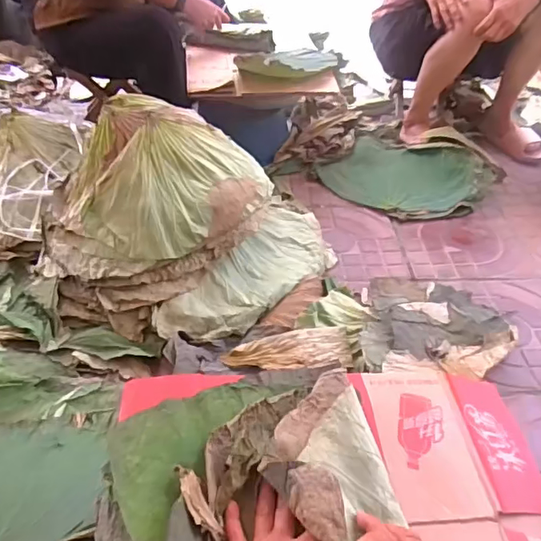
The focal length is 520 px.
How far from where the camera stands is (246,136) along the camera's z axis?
151.3cm

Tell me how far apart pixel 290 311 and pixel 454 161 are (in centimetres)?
70.2

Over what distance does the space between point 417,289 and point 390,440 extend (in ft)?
1.822

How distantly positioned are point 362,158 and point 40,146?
34.72 inches

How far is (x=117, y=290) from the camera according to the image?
960mm

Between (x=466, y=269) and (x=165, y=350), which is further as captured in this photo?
(x=466, y=269)

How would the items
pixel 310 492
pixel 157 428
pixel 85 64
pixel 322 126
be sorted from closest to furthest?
pixel 310 492, pixel 157 428, pixel 85 64, pixel 322 126

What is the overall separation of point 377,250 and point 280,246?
0.850ft

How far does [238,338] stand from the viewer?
972 millimetres

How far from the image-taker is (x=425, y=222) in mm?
1313

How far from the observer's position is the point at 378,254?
1.210m

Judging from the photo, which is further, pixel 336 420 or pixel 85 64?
pixel 85 64

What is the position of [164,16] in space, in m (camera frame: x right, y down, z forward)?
(-0.245, -0.586, 1.189)

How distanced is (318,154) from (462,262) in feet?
1.720

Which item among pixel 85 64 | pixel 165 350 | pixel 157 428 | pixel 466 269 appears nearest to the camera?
pixel 157 428

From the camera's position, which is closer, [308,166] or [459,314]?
[459,314]

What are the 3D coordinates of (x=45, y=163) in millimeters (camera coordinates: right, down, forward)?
(-516, -245, 1182)

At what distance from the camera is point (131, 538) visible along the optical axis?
0.453 m

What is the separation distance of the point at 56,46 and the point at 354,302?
1.061m

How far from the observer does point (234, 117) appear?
151.5 centimetres

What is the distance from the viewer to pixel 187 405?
22.14 inches

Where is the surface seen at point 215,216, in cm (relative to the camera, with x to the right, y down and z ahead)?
(-10.4, -10.3, 97.9)

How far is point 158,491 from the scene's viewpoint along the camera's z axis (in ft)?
1.591
